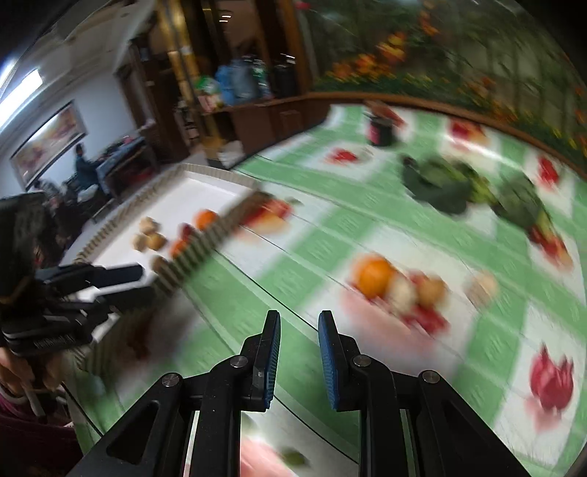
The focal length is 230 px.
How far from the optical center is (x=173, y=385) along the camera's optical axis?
0.200 feet

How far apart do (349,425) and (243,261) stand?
0.618 ft

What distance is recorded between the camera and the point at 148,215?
1.119ft

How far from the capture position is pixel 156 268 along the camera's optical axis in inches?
9.35

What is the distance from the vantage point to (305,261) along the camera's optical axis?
0.736 ft

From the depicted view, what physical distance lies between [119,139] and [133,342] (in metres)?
4.95

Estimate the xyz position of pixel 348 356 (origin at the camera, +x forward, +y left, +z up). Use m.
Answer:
(0.082, -0.021, -0.038)

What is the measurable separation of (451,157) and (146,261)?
54.5cm

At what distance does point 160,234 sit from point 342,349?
0.29 metres

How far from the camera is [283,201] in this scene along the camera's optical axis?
30.2 cm

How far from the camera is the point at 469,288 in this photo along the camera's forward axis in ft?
0.48

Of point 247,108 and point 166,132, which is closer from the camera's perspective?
point 247,108

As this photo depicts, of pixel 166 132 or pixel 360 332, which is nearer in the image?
pixel 360 332

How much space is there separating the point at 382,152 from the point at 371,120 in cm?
6.5

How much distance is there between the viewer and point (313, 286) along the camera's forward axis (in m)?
0.20

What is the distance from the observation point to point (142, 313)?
0.656 ft

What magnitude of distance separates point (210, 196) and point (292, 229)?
173 mm

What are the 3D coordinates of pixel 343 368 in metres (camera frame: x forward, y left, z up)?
(0.074, -0.018, -0.039)

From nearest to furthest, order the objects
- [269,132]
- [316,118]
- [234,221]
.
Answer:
[234,221], [316,118], [269,132]

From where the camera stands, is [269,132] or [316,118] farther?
[269,132]

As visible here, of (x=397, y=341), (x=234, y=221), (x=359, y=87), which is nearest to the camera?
(x=397, y=341)

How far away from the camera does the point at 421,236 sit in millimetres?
216

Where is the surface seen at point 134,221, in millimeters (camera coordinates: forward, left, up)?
(337, 298, 74)
